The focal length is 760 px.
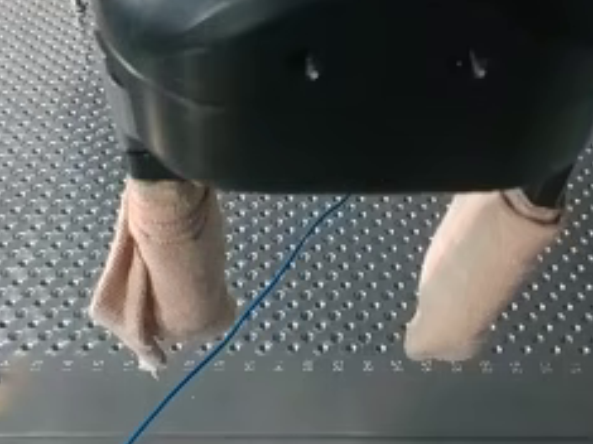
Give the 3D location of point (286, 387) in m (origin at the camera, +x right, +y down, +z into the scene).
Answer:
(-0.007, 0.107, 0.491)

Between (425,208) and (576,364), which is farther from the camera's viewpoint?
(425,208)

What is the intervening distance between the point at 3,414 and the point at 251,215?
0.800 ft

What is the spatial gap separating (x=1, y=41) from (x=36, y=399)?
475 mm

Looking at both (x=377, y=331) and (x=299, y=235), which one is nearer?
(x=377, y=331)

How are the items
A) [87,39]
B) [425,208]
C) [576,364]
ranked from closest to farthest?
[576,364] < [425,208] < [87,39]

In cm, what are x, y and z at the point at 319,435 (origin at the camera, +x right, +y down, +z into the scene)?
(1.4, 13.1, 46.6)

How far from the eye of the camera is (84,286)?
0.553 m

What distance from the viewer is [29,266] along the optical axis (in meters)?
0.565

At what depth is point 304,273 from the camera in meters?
0.572

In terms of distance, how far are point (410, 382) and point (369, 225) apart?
15.6 centimetres

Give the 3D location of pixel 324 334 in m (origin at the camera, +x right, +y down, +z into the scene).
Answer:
(0.019, 0.078, 0.527)

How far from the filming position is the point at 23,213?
611 mm

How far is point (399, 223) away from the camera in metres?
0.619

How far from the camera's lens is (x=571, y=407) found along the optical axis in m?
0.489

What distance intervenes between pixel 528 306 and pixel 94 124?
412mm

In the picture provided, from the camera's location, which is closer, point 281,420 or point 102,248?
point 281,420

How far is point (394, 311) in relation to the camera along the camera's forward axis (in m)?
0.546

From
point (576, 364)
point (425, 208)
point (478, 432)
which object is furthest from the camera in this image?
point (425, 208)

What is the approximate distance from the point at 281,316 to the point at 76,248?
0.168 metres

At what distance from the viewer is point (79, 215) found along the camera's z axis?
0.610 metres

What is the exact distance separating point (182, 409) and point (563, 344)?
264 millimetres

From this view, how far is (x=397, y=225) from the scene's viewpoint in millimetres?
617
